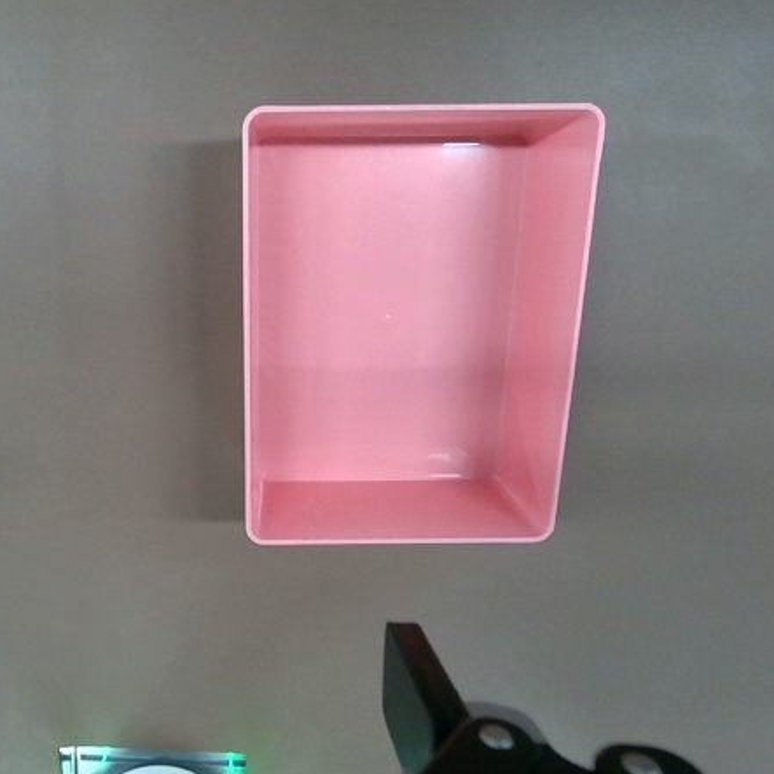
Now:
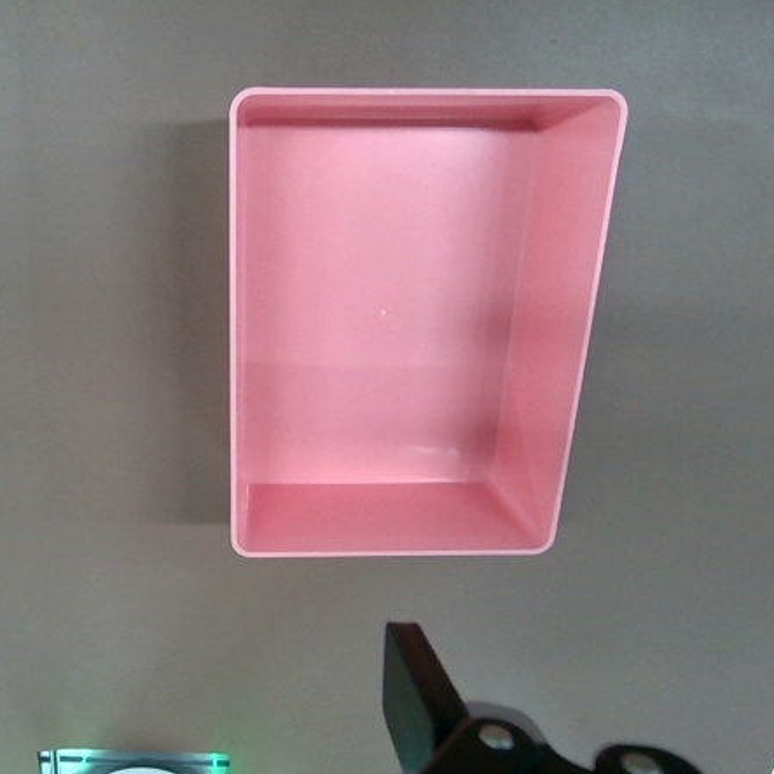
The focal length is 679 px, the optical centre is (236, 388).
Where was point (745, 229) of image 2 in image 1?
[727, 235]
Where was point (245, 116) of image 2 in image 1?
[256, 134]
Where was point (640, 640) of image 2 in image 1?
[647, 638]
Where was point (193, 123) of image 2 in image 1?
[208, 143]
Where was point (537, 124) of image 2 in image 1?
[527, 140]
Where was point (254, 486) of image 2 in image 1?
[267, 482]
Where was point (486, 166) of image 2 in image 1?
[481, 179]
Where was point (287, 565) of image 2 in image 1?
[300, 561]
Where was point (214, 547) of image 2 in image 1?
[229, 541]
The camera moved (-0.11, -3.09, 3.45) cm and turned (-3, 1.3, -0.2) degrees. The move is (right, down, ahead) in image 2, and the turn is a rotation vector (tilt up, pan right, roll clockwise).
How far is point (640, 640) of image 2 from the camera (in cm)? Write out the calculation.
Match in image 1: (647, 638)
Lens distortion: small
Without the rotation = (647, 638) rotated by (3, -1.3, 0.2) degrees = (619, 597)
Parallax in y = 597 - 640 = -43 px
Pixels from centre = 597 - 388 = 209 px
Depth = (focal length * move down - pixels from centre * move ahead) / parallax = (679 * (-3.09) - 209 * 3.45) / (-43) = (-2098.11 - 721.05) / (-43) = -2819.16 / (-43) = 65.6 cm
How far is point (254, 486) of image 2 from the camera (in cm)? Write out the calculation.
Match in image 1: (267, 482)
Lens distortion: small
Without the rotation = (267, 482) rotated by (3, -1.3, 0.2) degrees = (251, 446)
Parallax in y = 446 - 486 = -40 px
Pixels from centre = 446 - 388 = 58 px
Depth = (focal length * move down - pixels from centre * move ahead) / parallax = (679 * (-3.09) - 58 * 3.45) / (-40) = (-2098.11 - 200.1) / (-40) = -2298.21 / (-40) = 57.5 cm
